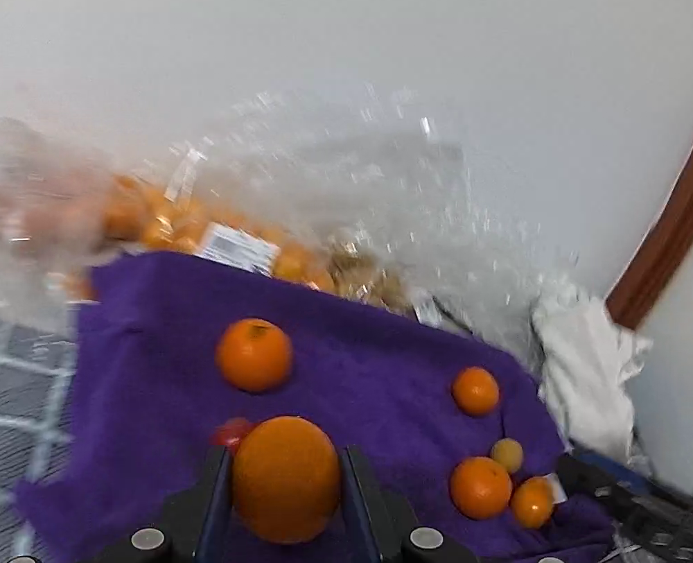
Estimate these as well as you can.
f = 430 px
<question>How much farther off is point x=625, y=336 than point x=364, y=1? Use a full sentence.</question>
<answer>Behind point x=364, y=1, at a greater camera distance, sits point x=625, y=336, by 2.8 in.</answer>
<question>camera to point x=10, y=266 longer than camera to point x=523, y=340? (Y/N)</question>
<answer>N</answer>
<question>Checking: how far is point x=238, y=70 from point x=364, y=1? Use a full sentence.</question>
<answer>Point x=238, y=70 and point x=364, y=1 are 5.4 in apart.</answer>
